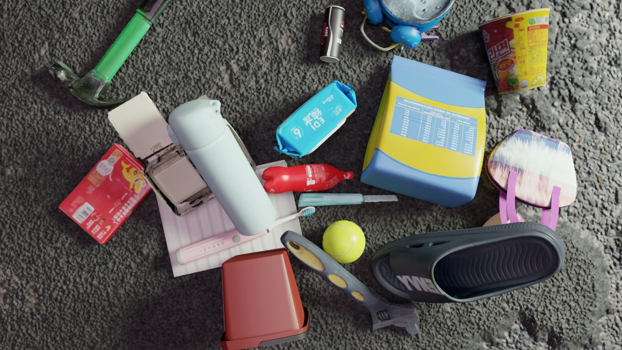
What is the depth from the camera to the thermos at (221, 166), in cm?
61.8
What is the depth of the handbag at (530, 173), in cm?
65.0
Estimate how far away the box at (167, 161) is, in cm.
66.7
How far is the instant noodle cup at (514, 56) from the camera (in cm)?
67.9
